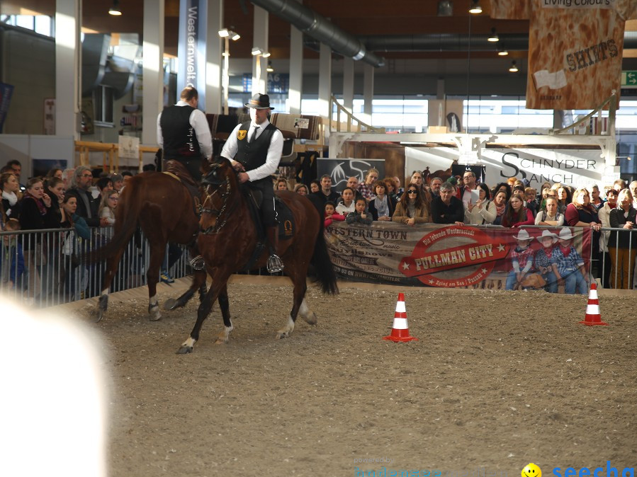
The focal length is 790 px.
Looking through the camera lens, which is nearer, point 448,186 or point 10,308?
point 10,308

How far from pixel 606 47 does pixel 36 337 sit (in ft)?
48.1

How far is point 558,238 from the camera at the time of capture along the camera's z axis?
12104 millimetres

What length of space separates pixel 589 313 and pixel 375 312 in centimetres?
262

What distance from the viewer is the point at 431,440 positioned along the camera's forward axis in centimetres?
491

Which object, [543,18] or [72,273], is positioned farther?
[543,18]

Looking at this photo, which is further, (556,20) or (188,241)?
(556,20)

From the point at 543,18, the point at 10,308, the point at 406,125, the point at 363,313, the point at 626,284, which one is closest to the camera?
the point at 10,308

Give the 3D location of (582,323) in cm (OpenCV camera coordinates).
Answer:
(319, 103, 963)

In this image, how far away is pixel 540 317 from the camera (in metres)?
10.0

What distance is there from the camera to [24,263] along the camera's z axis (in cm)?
868

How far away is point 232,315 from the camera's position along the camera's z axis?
970 cm

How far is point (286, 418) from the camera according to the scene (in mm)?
5392

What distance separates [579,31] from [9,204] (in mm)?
13218

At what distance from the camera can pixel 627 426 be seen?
524cm

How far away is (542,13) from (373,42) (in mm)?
18216

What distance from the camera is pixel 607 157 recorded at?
1899cm

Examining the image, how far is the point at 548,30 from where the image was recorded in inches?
701

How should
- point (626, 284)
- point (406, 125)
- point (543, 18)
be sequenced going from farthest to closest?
point (406, 125) > point (543, 18) > point (626, 284)

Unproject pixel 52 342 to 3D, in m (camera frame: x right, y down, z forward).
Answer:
(-2.59, 1.02, 7.68)

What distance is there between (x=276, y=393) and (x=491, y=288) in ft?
22.9

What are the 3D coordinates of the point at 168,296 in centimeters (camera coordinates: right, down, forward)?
(-212, 81, 1112)

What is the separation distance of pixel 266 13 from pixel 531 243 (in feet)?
54.0
